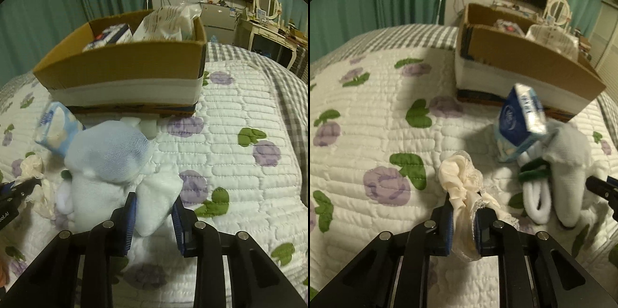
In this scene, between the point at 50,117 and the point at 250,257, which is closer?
the point at 250,257

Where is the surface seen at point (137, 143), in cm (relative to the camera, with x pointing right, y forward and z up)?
(-1.4, 12.4, 0.9)

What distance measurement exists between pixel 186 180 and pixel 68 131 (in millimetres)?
142

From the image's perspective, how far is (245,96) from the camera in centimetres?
19.0

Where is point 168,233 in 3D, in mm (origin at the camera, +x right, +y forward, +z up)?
(13, 116, -70)

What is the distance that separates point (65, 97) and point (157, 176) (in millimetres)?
177

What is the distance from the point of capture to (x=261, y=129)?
16.4 cm

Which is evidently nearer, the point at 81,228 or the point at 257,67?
the point at 81,228

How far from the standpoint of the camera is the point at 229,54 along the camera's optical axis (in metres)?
0.239

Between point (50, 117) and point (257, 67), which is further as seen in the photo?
point (257, 67)

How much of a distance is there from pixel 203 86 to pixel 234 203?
0.611 ft

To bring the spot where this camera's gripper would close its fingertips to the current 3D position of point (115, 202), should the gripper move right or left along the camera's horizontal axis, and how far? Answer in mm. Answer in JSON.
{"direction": "left", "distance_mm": 35}

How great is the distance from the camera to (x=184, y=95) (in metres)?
0.156

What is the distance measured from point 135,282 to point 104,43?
0.939 ft

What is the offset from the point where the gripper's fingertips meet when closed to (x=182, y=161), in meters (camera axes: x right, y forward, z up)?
(0.031, 0.036, 0.032)

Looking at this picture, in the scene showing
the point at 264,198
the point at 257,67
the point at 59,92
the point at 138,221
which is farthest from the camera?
the point at 257,67

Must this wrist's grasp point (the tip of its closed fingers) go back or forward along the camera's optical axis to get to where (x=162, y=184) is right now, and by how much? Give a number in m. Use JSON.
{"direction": "back", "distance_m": 0.027}

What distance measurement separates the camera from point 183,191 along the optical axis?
5.78 inches

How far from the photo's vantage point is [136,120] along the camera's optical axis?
18.1 centimetres

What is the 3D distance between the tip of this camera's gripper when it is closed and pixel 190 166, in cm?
5.7

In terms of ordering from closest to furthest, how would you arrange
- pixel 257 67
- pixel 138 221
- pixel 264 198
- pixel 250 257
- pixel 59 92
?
pixel 250 257 → pixel 138 221 → pixel 264 198 → pixel 59 92 → pixel 257 67

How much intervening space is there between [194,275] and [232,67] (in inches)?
12.89

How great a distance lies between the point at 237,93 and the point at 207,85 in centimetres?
5.2

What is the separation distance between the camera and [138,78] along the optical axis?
139 millimetres

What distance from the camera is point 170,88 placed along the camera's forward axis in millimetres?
148

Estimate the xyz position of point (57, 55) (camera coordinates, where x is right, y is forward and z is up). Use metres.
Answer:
(-0.155, 0.156, 0.161)

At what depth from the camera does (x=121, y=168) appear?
11.5 centimetres
